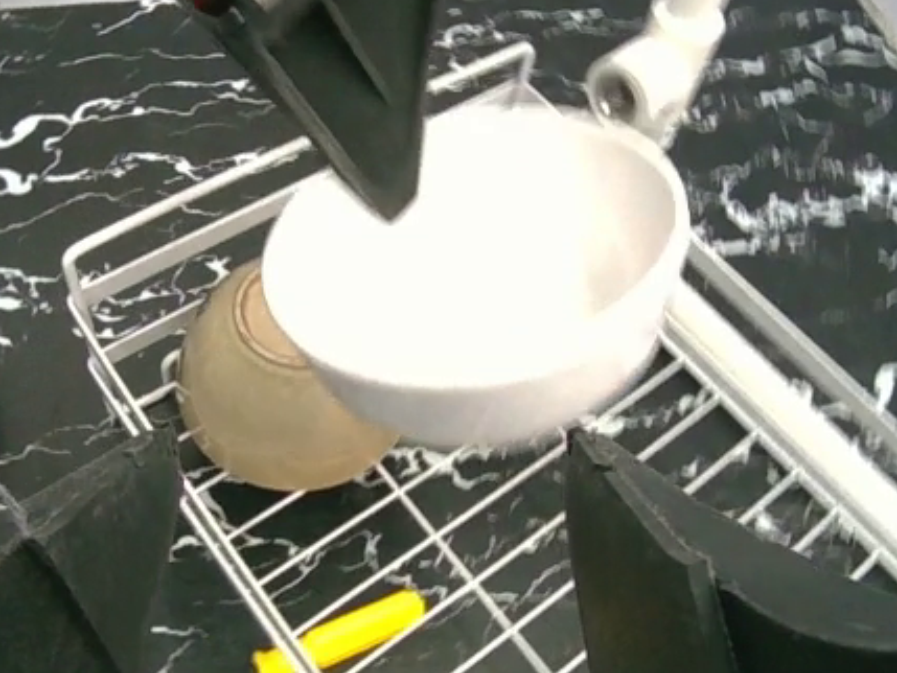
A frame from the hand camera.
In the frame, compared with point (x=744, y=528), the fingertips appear higher.
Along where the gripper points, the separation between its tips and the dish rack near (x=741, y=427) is 20.7cm.
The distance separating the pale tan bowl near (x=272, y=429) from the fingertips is 24.1cm.
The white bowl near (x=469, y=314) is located 12.5cm from the end effector's fingertips.
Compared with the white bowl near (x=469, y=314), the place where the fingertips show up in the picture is lower.
